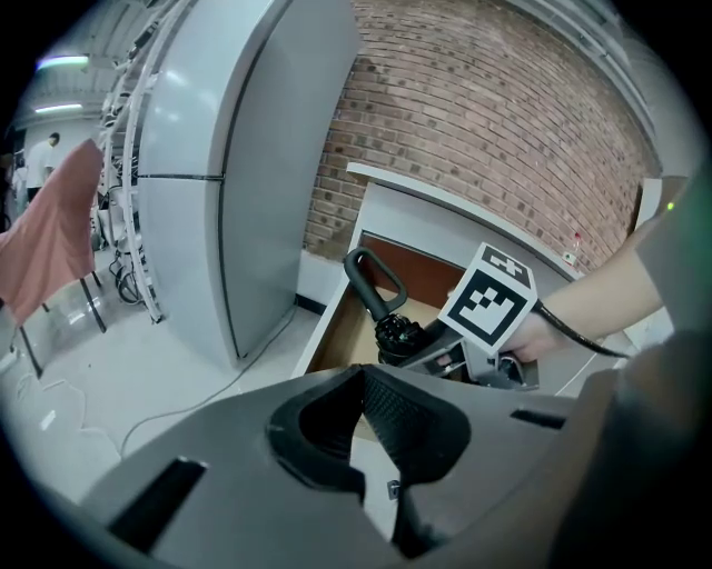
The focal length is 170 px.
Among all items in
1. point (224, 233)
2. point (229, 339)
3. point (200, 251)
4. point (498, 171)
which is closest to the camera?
point (200, 251)

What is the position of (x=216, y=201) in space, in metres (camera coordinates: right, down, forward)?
(-0.316, -0.184, 0.291)

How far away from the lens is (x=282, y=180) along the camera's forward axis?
0.49 metres

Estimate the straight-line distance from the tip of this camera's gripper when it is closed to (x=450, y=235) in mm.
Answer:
242

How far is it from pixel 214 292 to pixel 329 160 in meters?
0.75

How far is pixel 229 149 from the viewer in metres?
0.26

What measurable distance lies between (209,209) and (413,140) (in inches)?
31.96

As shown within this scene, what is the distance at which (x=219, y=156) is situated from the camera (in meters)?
0.24

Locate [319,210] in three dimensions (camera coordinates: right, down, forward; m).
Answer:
(-0.194, -0.380, 0.827)

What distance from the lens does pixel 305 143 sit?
0.50 meters

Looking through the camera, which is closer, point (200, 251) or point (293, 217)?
point (200, 251)

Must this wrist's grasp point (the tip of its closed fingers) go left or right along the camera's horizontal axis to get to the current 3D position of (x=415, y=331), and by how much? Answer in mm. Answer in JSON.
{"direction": "right", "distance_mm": 74}

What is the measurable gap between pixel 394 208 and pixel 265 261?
530mm

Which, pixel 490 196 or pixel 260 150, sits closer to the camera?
pixel 260 150

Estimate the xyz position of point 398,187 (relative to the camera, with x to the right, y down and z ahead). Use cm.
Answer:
(5.8, -13.3, 21.1)

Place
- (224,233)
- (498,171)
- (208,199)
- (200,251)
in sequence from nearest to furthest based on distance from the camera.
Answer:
(208,199) → (200,251) → (224,233) → (498,171)

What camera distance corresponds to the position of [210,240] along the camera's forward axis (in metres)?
0.32

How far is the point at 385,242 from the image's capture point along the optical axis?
0.980 feet

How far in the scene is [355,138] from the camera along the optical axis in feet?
2.11

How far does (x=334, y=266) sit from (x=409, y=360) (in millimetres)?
773

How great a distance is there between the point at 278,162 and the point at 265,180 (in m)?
0.08

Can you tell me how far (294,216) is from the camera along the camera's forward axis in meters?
0.67

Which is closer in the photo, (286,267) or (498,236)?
(498,236)

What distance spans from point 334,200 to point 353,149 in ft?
0.87

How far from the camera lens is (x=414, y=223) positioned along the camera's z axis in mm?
259

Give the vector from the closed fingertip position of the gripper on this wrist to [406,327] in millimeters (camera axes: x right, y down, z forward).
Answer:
(62, 10, 120)

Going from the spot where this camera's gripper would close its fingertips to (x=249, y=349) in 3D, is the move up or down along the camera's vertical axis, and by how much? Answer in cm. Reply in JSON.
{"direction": "down", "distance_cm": 25.2}
